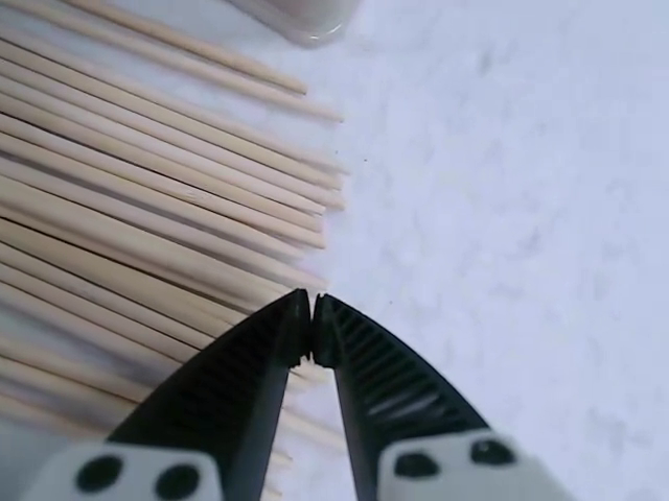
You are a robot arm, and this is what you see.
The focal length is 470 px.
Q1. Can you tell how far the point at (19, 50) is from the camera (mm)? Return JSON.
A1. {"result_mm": 166}

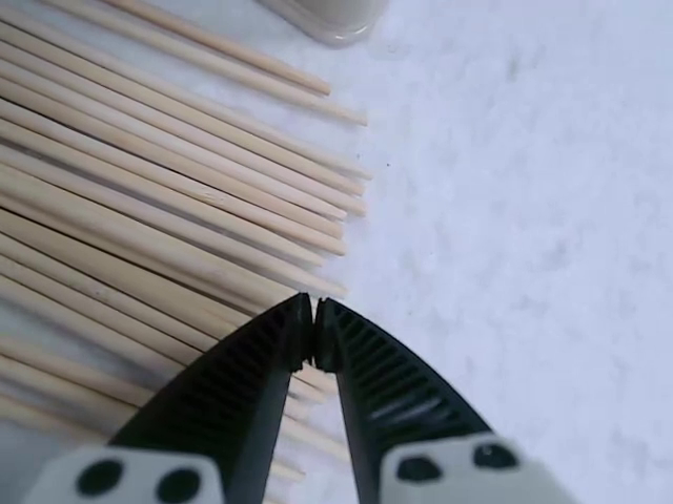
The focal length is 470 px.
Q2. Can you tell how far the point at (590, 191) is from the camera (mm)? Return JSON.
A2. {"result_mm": 235}

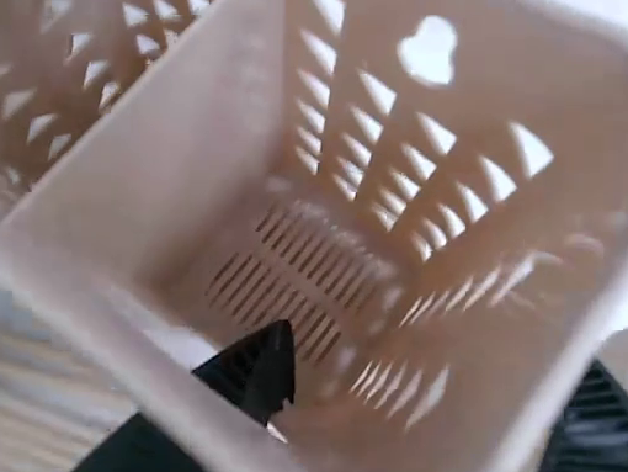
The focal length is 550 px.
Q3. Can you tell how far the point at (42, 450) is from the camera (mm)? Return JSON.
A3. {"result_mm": 201}

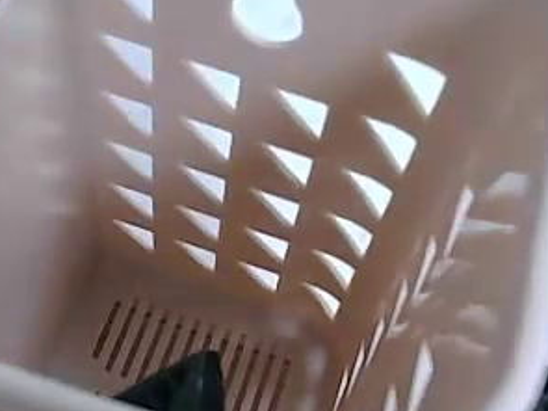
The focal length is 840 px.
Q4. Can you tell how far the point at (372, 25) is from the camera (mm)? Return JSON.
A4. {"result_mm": 153}

